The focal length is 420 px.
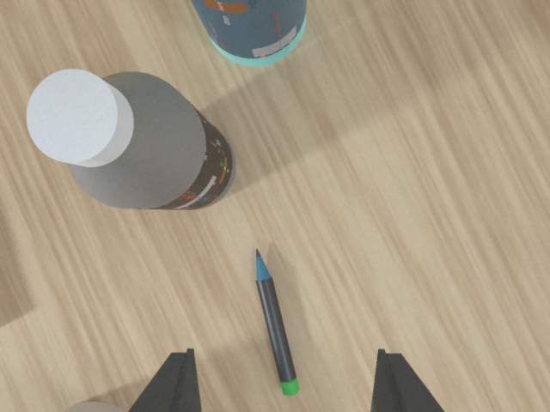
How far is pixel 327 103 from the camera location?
28.0 cm

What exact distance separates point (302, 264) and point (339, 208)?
0.044m

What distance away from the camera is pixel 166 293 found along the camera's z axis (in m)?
0.285

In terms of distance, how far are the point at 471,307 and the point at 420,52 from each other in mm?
168

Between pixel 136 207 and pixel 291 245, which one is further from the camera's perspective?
pixel 291 245

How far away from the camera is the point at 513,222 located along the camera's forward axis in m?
0.271

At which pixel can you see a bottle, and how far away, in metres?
(131, 140), 0.151 metres

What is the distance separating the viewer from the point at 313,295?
0.914 feet

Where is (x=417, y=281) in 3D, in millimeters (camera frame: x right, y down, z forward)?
(92, 49, 275)

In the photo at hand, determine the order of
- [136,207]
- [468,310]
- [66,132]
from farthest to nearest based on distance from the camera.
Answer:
[468,310]
[136,207]
[66,132]

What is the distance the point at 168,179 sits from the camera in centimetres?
17.3

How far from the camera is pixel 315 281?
0.279 metres

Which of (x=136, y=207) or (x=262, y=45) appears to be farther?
(x=262, y=45)

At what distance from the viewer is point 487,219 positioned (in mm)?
272

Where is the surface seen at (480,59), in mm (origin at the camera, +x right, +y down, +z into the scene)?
(133, -95, 274)

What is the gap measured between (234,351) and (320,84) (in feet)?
0.610

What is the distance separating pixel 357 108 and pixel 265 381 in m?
0.190

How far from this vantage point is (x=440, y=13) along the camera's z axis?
0.276 metres

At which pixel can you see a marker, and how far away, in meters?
(276, 329), 0.269 meters
